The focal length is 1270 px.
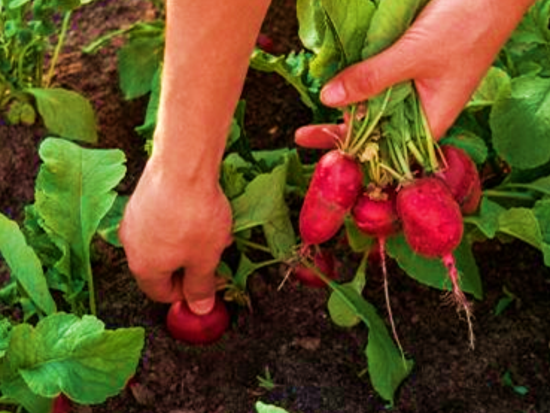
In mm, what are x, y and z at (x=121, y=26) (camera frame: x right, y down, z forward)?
(-345, -405, 2872)

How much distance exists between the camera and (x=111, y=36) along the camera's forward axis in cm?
267

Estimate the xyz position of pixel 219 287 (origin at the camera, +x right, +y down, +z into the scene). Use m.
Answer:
(-0.10, 0.14, 2.28)

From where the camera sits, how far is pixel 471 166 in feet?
7.11

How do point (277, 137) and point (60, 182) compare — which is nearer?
point (60, 182)

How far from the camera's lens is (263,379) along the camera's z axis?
2.27 metres

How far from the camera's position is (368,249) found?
232 centimetres

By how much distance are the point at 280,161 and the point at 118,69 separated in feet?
1.52

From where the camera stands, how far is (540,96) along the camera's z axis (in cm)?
232

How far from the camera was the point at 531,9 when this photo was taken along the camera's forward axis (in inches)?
96.7

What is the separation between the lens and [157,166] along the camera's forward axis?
193 cm

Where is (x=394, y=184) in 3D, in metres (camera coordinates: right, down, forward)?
(0.20, -0.04, 2.15)

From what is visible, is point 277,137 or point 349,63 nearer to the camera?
point 349,63

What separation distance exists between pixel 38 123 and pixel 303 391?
0.84m

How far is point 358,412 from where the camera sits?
2237 millimetres

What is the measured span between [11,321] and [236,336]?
41 cm

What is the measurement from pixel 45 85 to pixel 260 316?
0.72 m

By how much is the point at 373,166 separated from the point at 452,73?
0.22 metres

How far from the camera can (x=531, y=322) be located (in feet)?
7.77

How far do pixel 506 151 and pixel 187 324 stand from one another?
644mm

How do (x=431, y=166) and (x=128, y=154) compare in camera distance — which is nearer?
(x=431, y=166)
